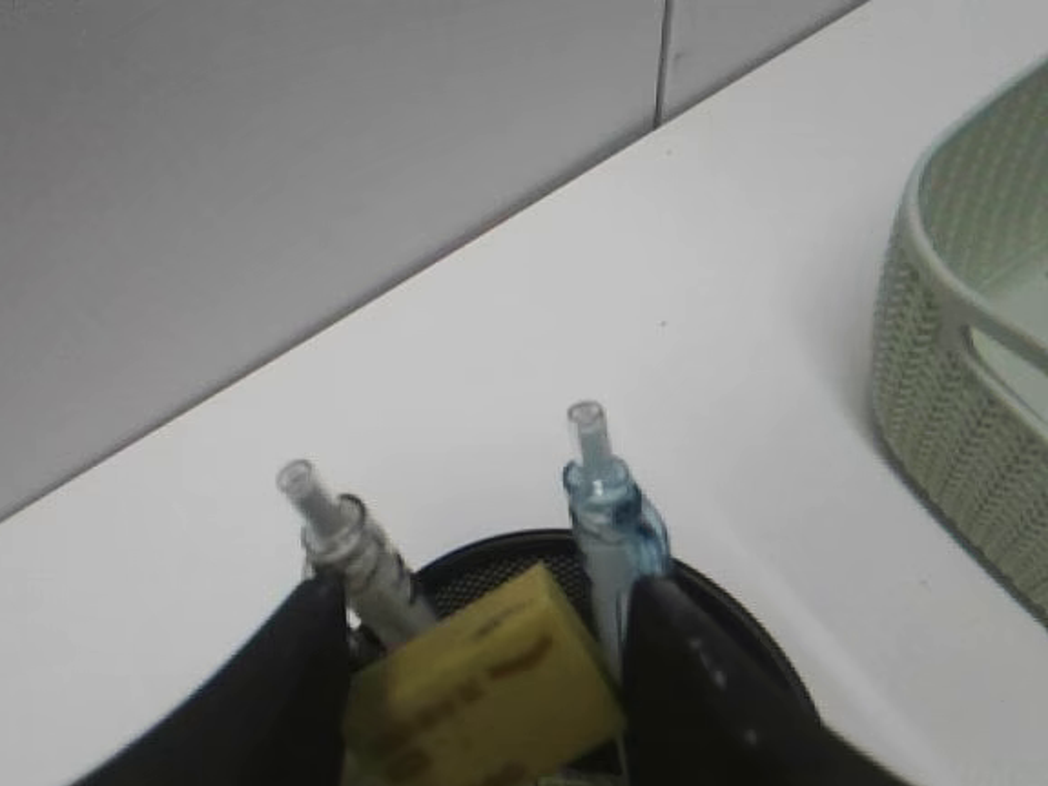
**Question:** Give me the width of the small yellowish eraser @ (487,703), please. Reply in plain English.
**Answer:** roughly 0.022m

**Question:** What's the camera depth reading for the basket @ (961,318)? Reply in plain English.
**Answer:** Around 0.183m.

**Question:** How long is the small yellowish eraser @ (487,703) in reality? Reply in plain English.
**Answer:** I make the small yellowish eraser @ (487,703) about 0.033m.

